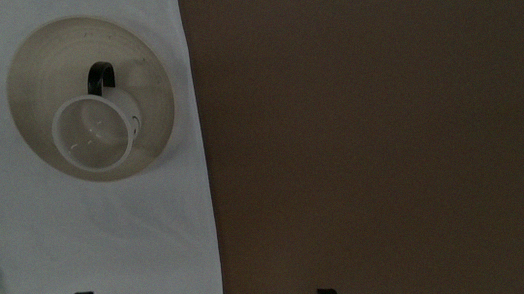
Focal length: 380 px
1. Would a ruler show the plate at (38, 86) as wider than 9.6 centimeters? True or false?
true
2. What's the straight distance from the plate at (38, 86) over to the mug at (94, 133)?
About 9.4 centimeters apart.
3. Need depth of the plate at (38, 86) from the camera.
Estimated at 50.7 centimeters.
